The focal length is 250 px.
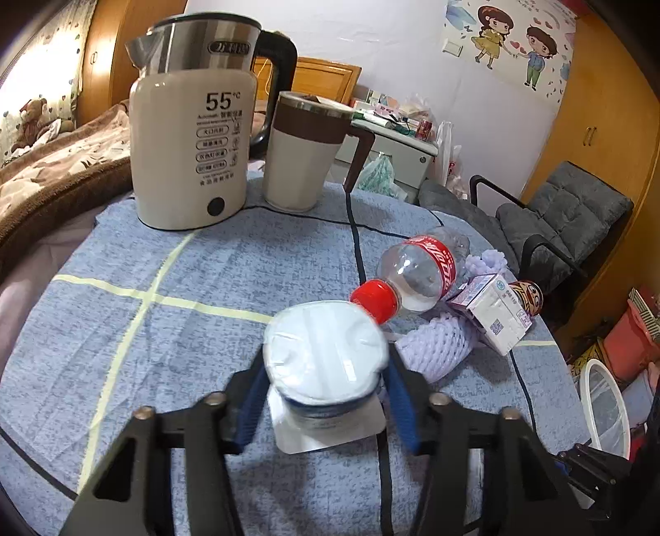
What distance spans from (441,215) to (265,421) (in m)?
0.430

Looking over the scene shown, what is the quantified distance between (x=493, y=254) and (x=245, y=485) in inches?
9.49

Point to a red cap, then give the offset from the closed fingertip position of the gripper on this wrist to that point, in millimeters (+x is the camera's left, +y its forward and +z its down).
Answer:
(376, 300), offset (-32, 30, -24)

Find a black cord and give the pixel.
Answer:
[355, 231]

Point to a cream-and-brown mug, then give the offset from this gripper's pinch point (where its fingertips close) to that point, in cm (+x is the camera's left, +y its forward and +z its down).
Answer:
[305,157], offset (2.1, 11.3, -16.8)

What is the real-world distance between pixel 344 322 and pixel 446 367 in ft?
0.323

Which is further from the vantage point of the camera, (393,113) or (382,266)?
(393,113)

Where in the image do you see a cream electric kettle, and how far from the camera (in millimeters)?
(190,144), 172 millimeters

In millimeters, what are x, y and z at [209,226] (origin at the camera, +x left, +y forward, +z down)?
(120, 237, -59)

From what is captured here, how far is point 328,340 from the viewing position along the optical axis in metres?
0.095

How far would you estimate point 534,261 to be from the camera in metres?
0.487

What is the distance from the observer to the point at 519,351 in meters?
0.206

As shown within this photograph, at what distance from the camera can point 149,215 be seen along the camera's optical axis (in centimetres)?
20.9

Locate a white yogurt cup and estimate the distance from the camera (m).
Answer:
(326, 355), 0.090 m

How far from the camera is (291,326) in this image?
0.099m

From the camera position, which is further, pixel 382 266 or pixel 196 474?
pixel 382 266

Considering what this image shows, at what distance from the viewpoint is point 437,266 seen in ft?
0.587

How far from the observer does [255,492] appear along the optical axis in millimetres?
90

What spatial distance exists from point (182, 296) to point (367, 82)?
1349 mm

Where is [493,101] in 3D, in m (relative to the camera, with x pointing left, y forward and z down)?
(-0.845, 0.817, -0.922)

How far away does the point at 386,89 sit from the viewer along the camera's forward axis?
974 mm

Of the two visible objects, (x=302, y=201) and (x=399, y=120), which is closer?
(x=302, y=201)
